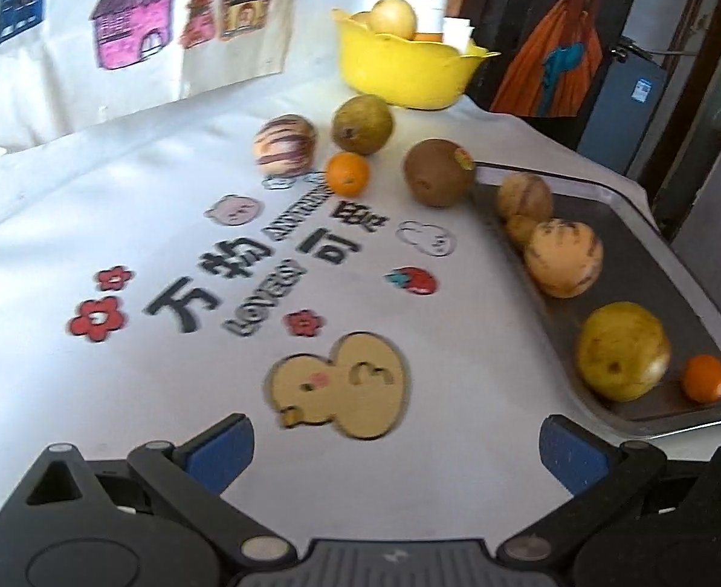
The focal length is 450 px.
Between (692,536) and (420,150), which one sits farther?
(420,150)

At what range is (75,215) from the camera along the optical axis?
0.811 ft

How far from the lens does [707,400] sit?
212 mm

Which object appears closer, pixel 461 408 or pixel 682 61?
pixel 461 408

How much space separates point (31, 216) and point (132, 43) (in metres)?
0.145

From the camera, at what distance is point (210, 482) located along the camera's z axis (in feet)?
0.348

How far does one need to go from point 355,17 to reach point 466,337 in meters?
0.471

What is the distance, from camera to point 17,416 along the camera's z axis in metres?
0.143

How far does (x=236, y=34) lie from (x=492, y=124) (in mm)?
363

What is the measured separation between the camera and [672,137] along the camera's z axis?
184.9 cm

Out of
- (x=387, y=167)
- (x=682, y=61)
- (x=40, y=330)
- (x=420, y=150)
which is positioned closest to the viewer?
(x=40, y=330)

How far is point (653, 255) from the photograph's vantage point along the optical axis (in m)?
0.355

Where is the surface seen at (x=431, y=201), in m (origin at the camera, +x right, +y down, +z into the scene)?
(0.053, -0.069, 0.330)

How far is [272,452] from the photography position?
16.4 cm

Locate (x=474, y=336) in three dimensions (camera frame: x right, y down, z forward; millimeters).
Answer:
(63, 23, 240)

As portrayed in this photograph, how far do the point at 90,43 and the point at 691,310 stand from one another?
1.659 ft

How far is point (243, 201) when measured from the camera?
0.297 metres

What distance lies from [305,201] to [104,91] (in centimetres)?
17.6

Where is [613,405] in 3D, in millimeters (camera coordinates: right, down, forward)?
(135, 60, 208)

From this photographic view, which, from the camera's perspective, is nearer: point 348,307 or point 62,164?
point 348,307

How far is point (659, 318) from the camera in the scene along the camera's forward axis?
28.7 cm

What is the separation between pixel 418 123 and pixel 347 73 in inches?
4.48

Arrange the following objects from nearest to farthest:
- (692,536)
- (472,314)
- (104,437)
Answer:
(692,536), (104,437), (472,314)
